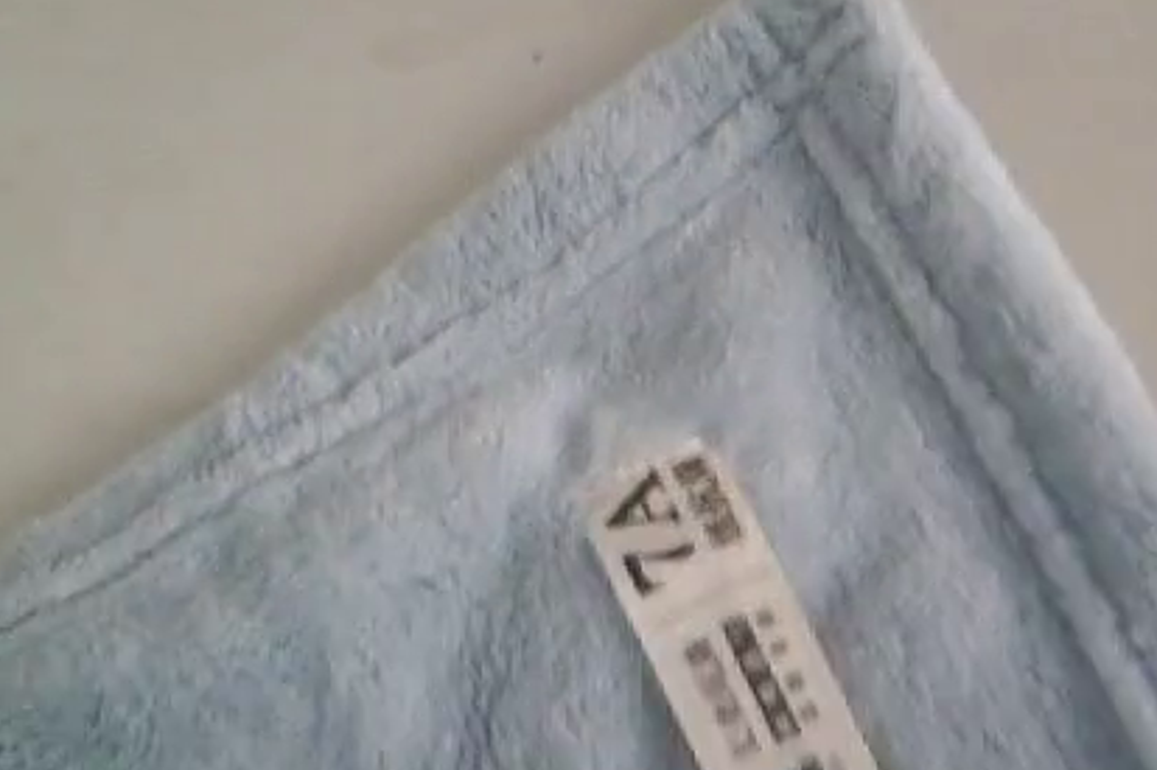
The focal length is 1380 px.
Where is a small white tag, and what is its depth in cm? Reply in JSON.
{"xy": [690, 564], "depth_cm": 17.0}
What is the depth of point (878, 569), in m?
0.166
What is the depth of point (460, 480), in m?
0.178
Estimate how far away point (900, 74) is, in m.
0.175
